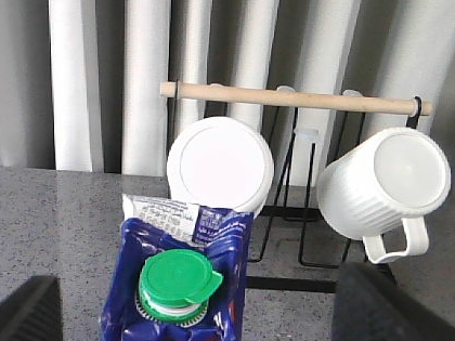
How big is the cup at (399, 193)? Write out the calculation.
Actual size ≈ 11.0 cm
Edge pixels: (340, 232), (447, 162)
Size in the image = √((447 − 340)² + (232 − 162)²) = 128 px
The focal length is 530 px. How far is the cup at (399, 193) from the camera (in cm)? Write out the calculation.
Depth = focal length × actual size ÷ size in the image = 530 × 11.0 ÷ 128 = 45.5 cm
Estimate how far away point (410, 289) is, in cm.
53.8
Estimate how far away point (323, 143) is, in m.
0.617
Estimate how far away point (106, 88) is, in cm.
62.5
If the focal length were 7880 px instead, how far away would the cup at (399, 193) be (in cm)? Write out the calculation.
Depth = focal length × actual size ÷ size in the image = 7880 × 11.0 ÷ 128 = 677.2 cm
